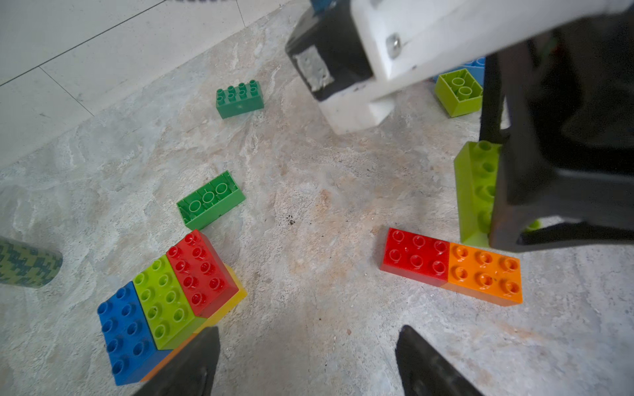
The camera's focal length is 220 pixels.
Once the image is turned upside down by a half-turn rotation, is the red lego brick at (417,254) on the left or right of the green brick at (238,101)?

Left

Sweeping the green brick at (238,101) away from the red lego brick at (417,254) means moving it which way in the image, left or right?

Left

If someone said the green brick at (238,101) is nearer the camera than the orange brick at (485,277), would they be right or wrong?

Wrong

